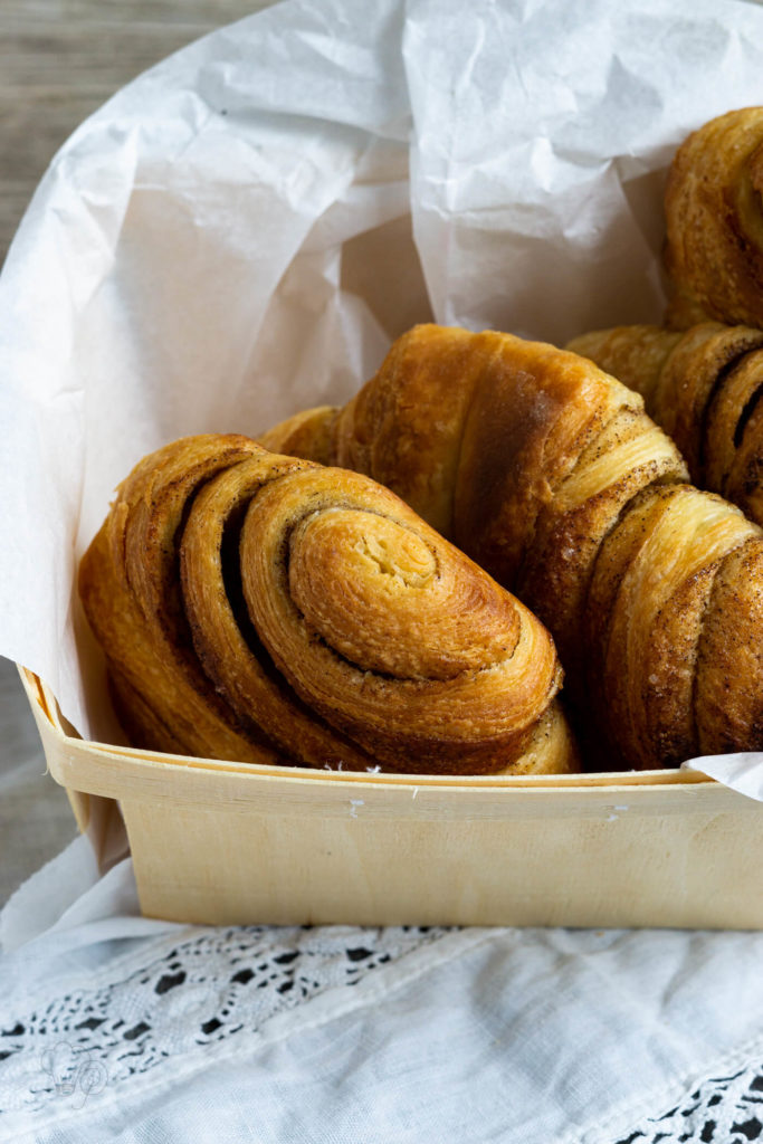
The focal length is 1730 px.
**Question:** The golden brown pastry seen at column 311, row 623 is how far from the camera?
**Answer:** I'd estimate 12.7 inches.

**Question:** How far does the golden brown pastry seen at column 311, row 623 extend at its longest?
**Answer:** It comes to about 3.9 inches.

